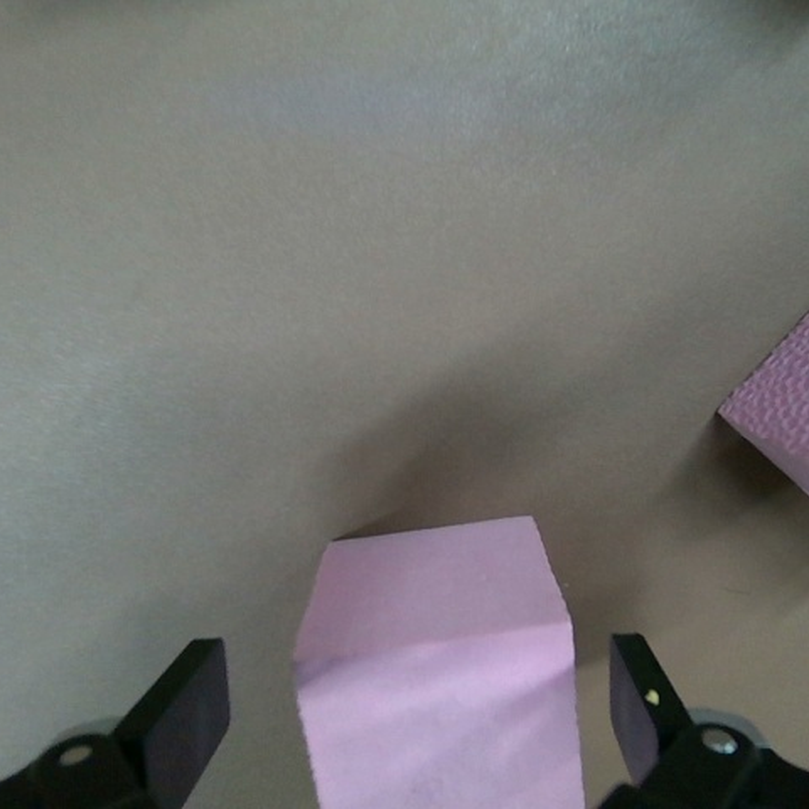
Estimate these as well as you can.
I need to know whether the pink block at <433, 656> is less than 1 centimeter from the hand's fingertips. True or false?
false
